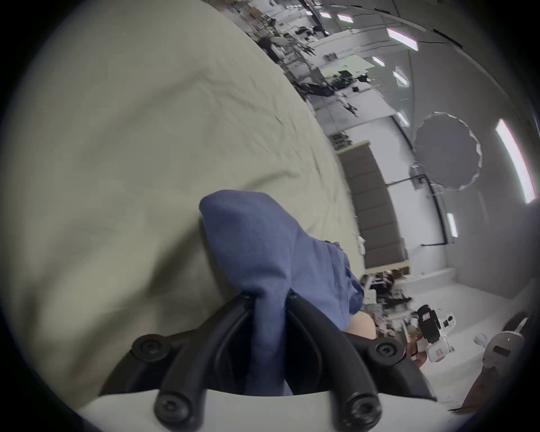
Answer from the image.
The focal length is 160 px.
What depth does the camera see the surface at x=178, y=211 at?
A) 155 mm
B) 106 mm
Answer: B
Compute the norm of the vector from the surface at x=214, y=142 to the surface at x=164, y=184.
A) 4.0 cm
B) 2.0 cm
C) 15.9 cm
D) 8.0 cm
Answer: D
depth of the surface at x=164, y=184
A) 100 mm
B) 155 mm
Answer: A
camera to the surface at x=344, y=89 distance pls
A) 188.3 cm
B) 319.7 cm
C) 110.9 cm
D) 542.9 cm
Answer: A
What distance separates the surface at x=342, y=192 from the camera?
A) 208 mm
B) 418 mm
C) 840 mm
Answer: C
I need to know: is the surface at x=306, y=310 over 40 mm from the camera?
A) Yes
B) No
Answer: A
